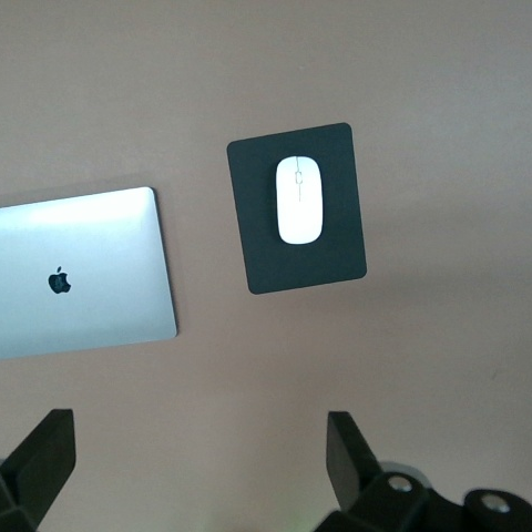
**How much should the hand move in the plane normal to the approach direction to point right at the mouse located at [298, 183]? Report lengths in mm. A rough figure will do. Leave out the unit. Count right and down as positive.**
+100, -139

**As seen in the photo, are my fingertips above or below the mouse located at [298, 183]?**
below

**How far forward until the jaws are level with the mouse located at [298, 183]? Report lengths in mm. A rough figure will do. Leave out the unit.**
392

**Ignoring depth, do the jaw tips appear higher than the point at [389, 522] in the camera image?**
yes

